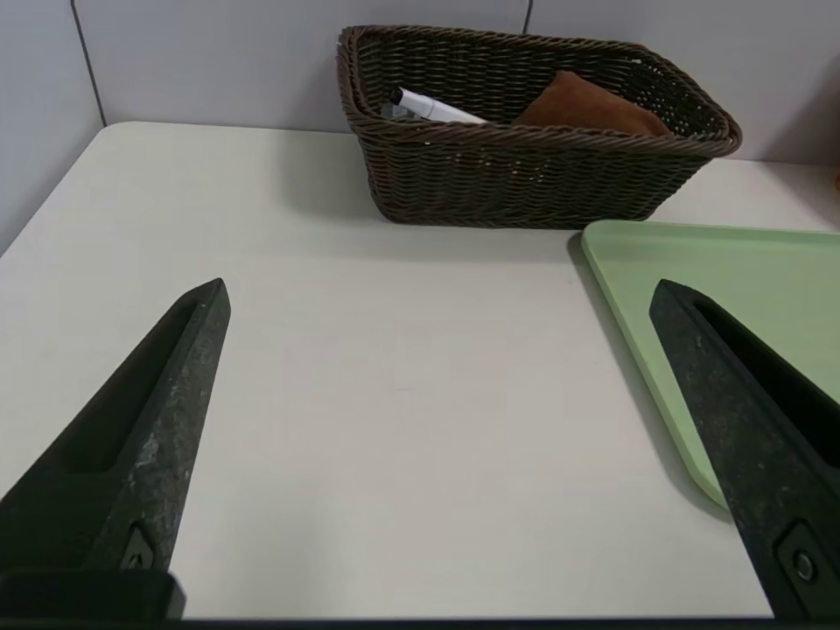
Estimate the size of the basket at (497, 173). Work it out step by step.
Real size ≈ 28.2 cm
Edge pixels: (348, 121), (740, 139)
Apparent size = √((740 − 348)² + (139 − 121)²) = 392 px
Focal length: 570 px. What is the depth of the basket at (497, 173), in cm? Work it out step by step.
Distance = focal length × real size / apparent size = 570 × 28.2 / 392 = 41.0 cm
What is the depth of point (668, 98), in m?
0.48
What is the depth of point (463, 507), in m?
0.28
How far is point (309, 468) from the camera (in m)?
0.29
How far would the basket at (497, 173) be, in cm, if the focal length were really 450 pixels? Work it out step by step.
Distance = focal length × real size / apparent size = 450 × 28.2 / 392 = 32.4 cm
